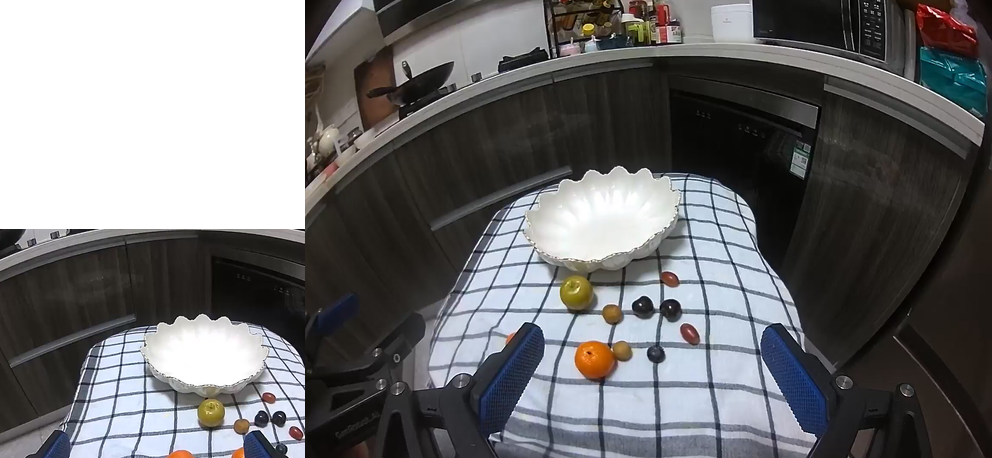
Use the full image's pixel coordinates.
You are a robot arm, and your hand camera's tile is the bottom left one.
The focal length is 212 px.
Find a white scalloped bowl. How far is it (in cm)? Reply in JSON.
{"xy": [203, 354], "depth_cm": 52.6}
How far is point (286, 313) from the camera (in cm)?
64.9
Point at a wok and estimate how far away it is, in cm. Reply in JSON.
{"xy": [0, 237], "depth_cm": 55.8}
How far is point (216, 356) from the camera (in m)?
0.513
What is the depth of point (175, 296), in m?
0.945
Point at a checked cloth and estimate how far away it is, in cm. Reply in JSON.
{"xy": [124, 413], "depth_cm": 39.8}
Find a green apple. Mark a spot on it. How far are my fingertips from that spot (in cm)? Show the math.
Where the fingertips would meet: pixel (156, 427), depth: about 13.1 cm
Green apple: pixel (211, 412), depth: about 33.6 cm
Forward = object depth - fingertip depth = 33.6 - 13.1 = 20.5 cm
Right of the fingertips: about 9.0 cm
Down from the fingertips: about 3.1 cm
Total distance = sqrt(forward^2 + right^2 + down^2) = sqrt(20.5^2 + 9.0^2 + 3.1^2) = 22.6 cm
